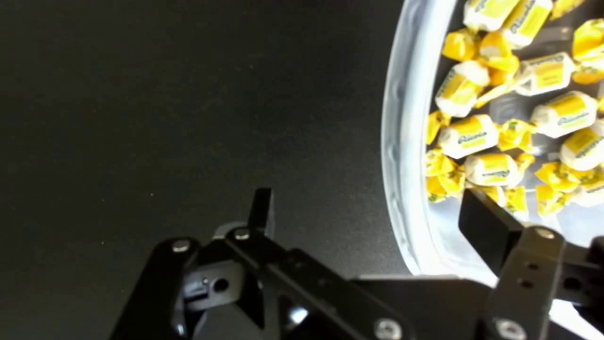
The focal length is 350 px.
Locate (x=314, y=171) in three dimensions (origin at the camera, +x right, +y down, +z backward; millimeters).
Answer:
(6, 0, -200)

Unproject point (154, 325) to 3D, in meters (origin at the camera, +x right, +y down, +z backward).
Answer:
(-0.034, 0.035, -0.079)

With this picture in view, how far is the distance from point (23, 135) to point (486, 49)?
0.806 feet

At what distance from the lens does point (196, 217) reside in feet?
0.69

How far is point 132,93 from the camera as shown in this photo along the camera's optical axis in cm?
18.4

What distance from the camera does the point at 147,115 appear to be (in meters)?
0.19

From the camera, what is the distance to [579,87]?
0.17m

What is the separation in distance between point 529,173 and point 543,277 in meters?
0.12

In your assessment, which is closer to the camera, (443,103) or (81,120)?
(443,103)

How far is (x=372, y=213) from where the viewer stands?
0.21 m

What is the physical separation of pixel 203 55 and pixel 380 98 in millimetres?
94

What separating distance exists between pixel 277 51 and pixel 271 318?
128 mm

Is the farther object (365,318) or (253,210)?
(253,210)

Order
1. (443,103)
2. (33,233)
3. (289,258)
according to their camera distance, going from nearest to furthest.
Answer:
1. (289,258)
2. (443,103)
3. (33,233)

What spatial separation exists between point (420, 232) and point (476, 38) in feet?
0.31

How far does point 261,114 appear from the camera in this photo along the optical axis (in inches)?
7.36

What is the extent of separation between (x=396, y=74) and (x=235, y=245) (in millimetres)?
84

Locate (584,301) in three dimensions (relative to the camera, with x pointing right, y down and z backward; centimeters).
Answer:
(9.2, 4.3, -11.4)

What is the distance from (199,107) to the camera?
0.19m

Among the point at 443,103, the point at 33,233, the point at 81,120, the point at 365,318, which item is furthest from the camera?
the point at 33,233

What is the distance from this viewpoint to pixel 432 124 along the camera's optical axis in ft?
0.57

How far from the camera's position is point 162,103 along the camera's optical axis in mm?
186

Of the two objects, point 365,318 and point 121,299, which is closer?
point 365,318
